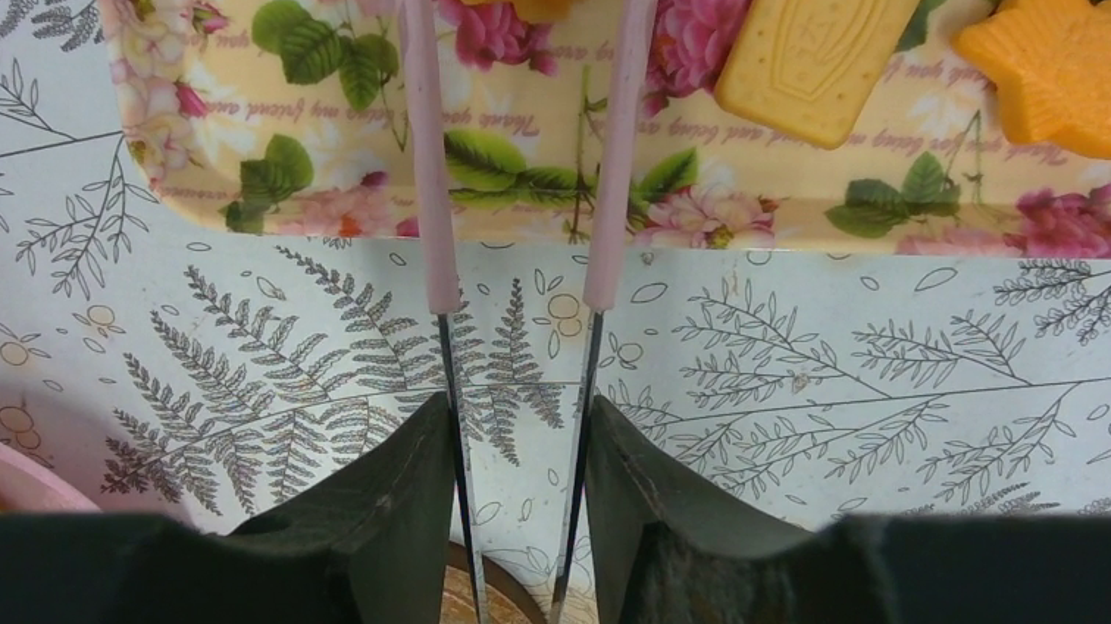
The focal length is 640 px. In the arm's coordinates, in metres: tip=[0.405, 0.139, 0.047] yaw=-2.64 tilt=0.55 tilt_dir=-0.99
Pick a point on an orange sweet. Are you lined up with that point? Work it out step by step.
Orange sweet: at (1055, 46)
Where the gripper would land: (528, 346)
Error right in the picture ≈ 0.119 m
Error up in the picture ≈ 0.080 m
Picture right, in the arm's axes = (cos(yaw), sin(yaw)) = (cos(-2.64), sin(-2.64)) = (-0.877, -0.481)
Picture up, in the arm's axes = (-sin(yaw), cos(yaw)) = (0.481, -0.877)
Move = error right × picture right + error up × picture up = 0.119 × (-0.877, -0.481) + 0.080 × (0.481, -0.877) = (-0.066, -0.127) m
Goal = tip + move = (0.405, 0.139) + (-0.066, -0.127) = (0.339, 0.012) m
Distance to move = √((-0.066)² + (-0.127)²) = 0.143 m
Lined up (within 0.02 m)? 0.143 ≥ 0.02, so no
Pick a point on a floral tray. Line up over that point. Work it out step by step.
Floral tray: at (254, 71)
Where the gripper would land: (528, 346)
Error right in the picture ≈ -0.069 m
Error up in the picture ≈ 0.076 m
Picture right, in the arm's axes = (cos(yaw), sin(yaw)) = (cos(-2.64), sin(-2.64)) = (-0.877, -0.481)
Picture up, in the arm's axes = (-sin(yaw), cos(yaw)) = (0.481, -0.877)
Move = error right × picture right + error up × picture up = -0.069 × (-0.877, -0.481) + 0.076 × (0.481, -0.877) = (0.097, -0.033) m
Goal = tip + move = (0.405, 0.139) + (0.097, -0.033) = (0.502, 0.106) m
Distance to move = √(0.097² + (-0.033)²) = 0.102 m
Lined up to begin with (within 0.02 m)? 0.102 ≥ 0.02, so no
